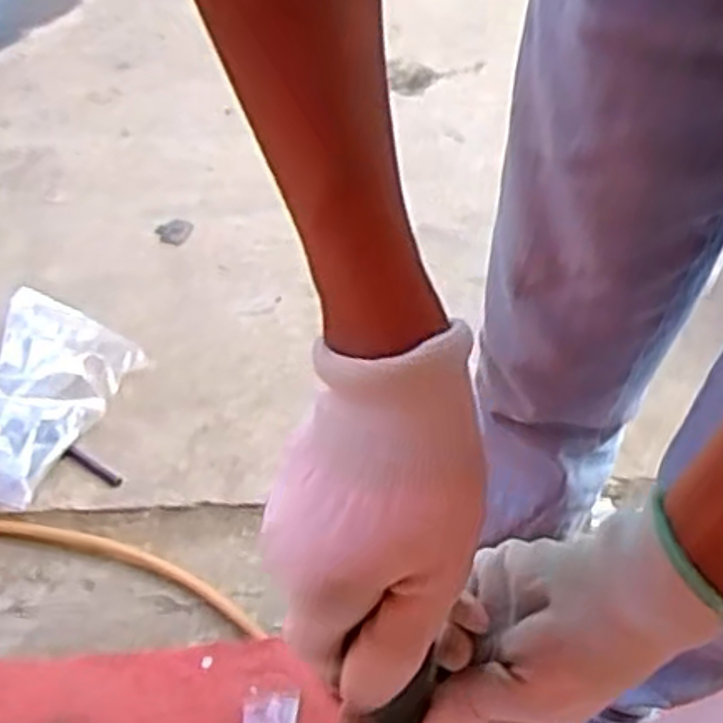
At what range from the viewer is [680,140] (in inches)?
19.15

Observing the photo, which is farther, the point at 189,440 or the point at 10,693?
the point at 189,440

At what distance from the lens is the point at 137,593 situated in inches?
42.82

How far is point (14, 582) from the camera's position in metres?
1.122

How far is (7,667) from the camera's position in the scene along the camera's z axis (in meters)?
1.029

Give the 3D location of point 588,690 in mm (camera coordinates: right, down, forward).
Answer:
(83, 122, 334)

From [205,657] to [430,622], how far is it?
73.9 cm

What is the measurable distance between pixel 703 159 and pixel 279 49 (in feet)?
0.933

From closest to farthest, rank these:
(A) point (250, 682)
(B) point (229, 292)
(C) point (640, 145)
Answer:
1. (C) point (640, 145)
2. (A) point (250, 682)
3. (B) point (229, 292)

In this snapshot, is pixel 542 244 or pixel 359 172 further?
pixel 542 244

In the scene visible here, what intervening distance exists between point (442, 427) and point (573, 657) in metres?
0.111

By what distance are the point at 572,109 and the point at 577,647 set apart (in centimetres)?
28.9

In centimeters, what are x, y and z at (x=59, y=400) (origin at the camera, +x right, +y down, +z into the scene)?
(-37.2, 5.6, 128.1)

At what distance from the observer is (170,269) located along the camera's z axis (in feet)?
4.949

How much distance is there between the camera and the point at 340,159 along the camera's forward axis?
0.950 feet

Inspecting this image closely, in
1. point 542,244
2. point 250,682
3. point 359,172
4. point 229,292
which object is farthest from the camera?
point 229,292

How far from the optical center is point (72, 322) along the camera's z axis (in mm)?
1370

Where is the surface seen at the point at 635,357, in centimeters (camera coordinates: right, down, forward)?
(17.6, -0.3, 60.4)

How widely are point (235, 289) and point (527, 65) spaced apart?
0.989 meters

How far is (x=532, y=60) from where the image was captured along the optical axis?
528mm

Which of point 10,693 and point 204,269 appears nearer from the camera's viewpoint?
point 10,693

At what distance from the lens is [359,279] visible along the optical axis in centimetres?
28.6

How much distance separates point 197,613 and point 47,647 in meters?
0.157
